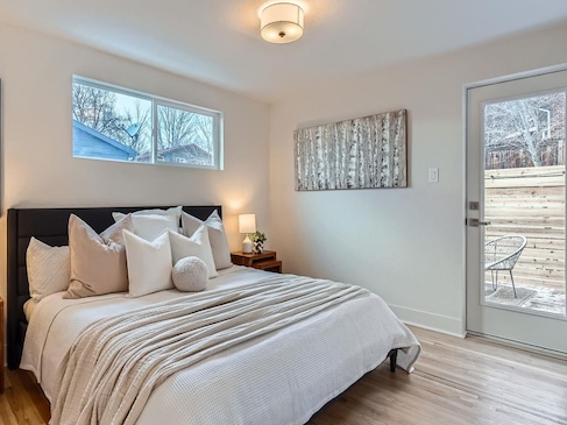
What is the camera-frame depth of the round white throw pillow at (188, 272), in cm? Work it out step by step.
Opposite edges: (171, 274), (209, 274)
Real size across the line of sight ≈ 25.9 cm
Size in the image = 209 − 171 = 38 px
Focal length ≈ 350 px
Depth = focal length × real size / size in the image = 350 × 25.9 / 38 = 238.6 cm
